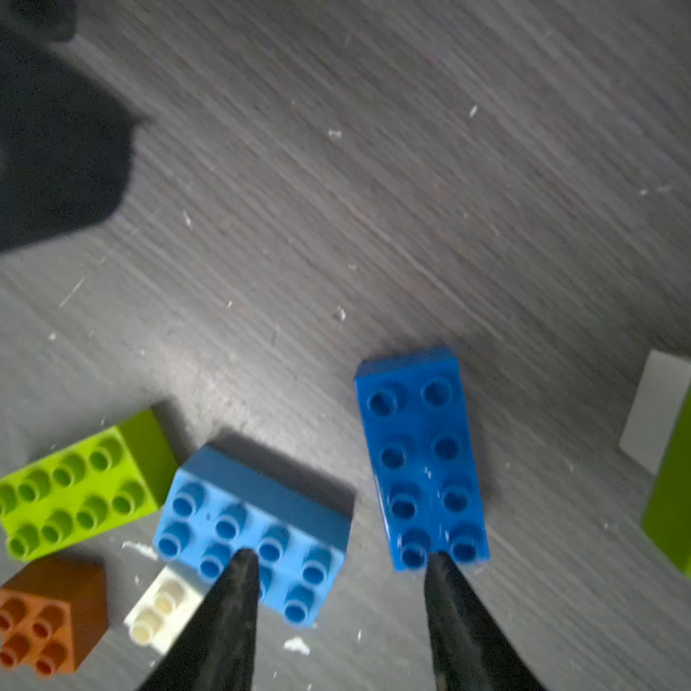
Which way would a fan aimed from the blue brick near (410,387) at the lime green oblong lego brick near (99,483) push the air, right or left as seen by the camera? left
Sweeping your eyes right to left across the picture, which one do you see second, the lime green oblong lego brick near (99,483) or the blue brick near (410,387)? the lime green oblong lego brick
